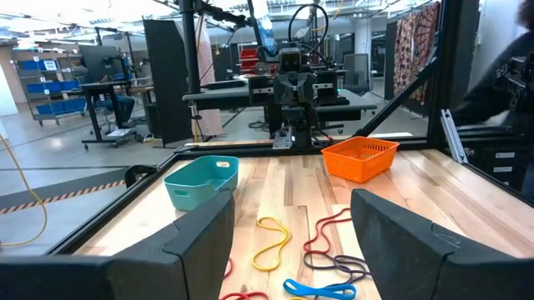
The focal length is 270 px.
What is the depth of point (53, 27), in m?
4.470
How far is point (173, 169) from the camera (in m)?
0.719
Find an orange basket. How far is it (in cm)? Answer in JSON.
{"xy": [373, 157], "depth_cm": 55.6}
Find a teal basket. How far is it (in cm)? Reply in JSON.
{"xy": [209, 176], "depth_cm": 62.4}
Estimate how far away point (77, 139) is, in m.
4.812
